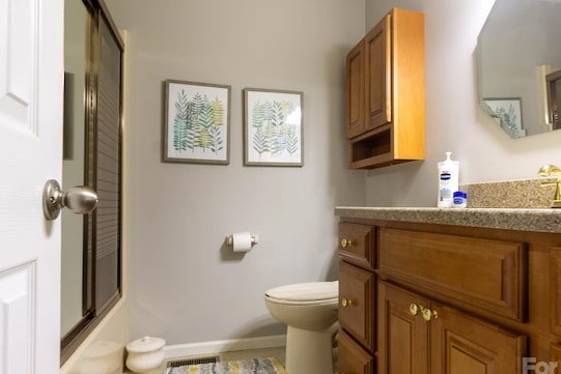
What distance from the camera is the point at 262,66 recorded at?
2.28 metres

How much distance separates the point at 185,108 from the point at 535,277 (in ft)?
6.60

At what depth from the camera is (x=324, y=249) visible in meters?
2.32

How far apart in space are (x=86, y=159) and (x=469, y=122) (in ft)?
5.58

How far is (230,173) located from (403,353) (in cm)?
158

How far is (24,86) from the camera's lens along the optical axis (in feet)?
1.59

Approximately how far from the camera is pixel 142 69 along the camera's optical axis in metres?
2.12

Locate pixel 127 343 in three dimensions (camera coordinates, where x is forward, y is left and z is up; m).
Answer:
(1.96, 0.90, -0.92)

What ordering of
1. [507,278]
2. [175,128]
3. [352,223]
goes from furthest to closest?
[175,128] > [352,223] > [507,278]

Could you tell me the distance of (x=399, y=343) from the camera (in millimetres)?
898

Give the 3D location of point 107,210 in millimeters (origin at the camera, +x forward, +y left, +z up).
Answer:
(1713, 869, -122)

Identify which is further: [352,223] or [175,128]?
[175,128]

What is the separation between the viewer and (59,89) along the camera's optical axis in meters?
0.62

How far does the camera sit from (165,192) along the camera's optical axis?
6.91 feet

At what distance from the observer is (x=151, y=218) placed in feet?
6.81

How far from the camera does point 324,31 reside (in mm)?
2393

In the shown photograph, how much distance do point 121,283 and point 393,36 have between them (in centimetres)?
204

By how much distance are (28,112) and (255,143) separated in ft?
5.75

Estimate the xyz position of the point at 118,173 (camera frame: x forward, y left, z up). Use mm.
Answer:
(1939, 917, 74)

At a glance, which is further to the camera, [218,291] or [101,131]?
[218,291]

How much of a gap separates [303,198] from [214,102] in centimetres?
87

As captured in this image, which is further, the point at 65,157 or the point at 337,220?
the point at 337,220

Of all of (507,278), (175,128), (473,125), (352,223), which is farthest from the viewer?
(175,128)
